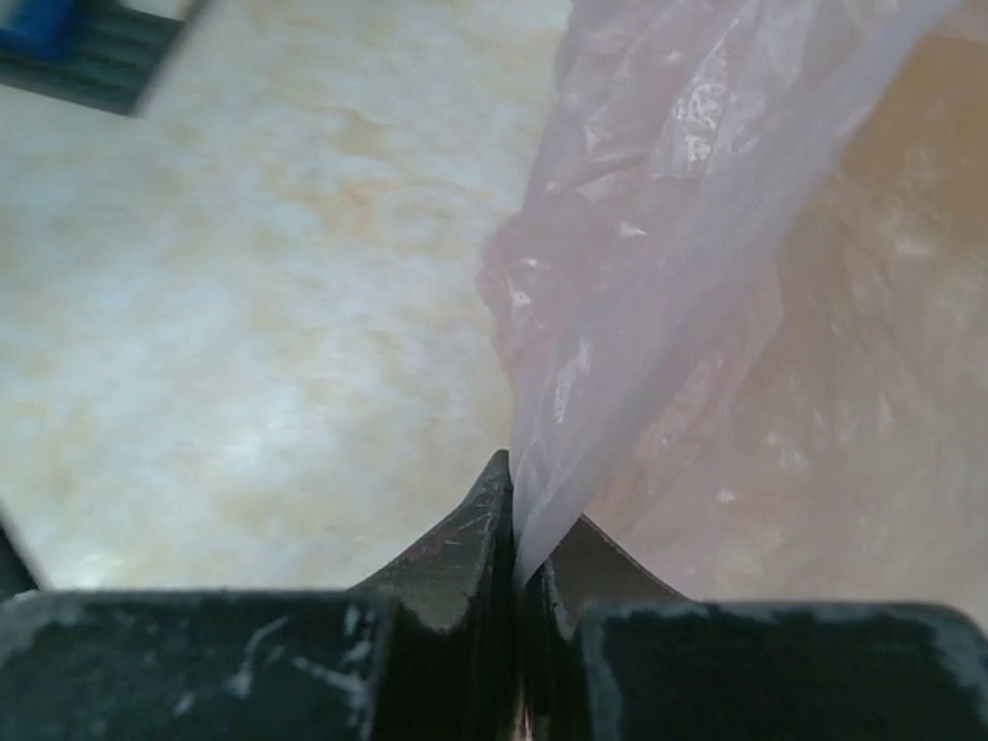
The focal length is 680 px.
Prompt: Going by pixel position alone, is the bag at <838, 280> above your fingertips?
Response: Yes.

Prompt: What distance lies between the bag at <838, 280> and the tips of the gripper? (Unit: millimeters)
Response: The fingertips are 242 millimeters from the bag at <838, 280>.

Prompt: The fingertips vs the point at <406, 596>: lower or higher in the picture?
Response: The fingertips are higher in the picture.

